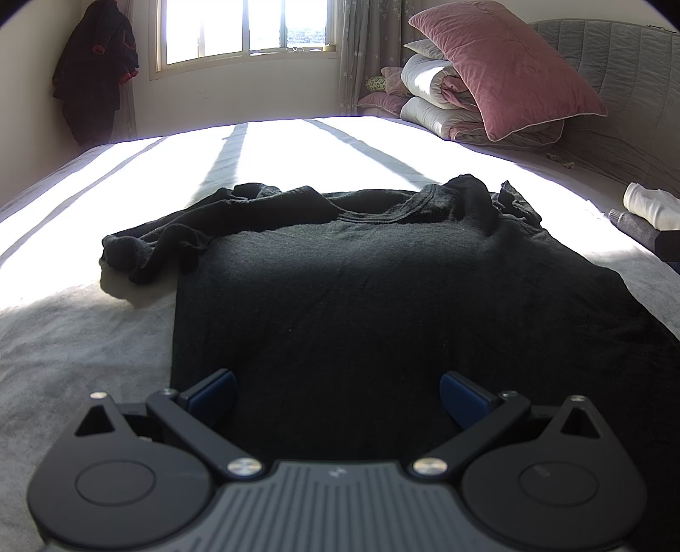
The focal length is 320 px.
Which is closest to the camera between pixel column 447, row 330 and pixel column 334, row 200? pixel column 447, row 330
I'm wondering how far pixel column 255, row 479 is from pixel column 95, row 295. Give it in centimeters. 22.3
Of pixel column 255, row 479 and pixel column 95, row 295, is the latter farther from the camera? Yes
